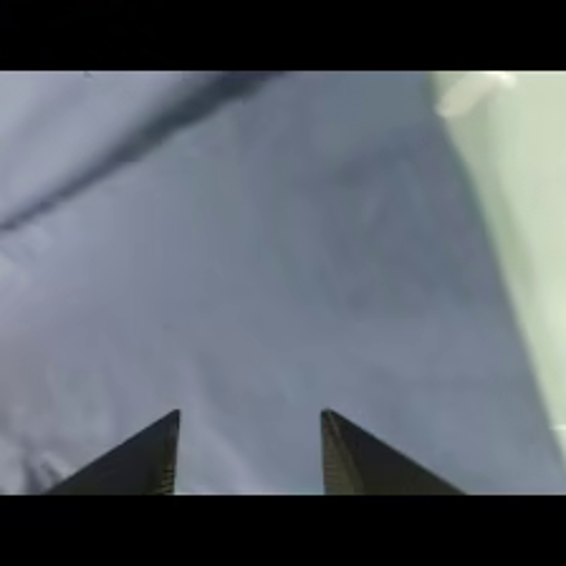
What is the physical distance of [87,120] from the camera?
33.6 centimetres

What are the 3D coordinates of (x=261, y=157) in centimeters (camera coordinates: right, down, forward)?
(0.7, -7.0, 25.7)

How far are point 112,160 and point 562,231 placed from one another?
23.7cm

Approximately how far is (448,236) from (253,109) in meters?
0.102

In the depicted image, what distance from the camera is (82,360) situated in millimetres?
416

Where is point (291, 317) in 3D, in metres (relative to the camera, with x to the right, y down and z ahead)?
(0.022, 0.001, 0.270)

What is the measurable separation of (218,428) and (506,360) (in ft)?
0.568

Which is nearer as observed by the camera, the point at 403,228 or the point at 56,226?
the point at 403,228

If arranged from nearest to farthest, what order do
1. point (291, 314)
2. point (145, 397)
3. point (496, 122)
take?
point (496, 122) → point (291, 314) → point (145, 397)

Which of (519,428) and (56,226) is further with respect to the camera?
(56,226)

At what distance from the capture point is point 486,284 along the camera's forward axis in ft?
0.672

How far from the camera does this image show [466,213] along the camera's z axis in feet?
0.665

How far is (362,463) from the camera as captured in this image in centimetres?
15.0

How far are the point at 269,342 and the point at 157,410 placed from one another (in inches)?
4.57

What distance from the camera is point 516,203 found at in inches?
7.51

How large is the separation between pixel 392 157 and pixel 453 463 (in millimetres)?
125

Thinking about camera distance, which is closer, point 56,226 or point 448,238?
point 448,238

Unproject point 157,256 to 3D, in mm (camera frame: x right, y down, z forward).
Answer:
(-49, -33, 326)

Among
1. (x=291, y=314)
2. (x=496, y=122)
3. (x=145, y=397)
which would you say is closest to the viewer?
(x=496, y=122)

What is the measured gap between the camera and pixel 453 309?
0.219 metres

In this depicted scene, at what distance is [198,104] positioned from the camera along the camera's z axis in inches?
10.81

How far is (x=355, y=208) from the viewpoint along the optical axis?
23.2cm

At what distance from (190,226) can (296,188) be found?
73mm
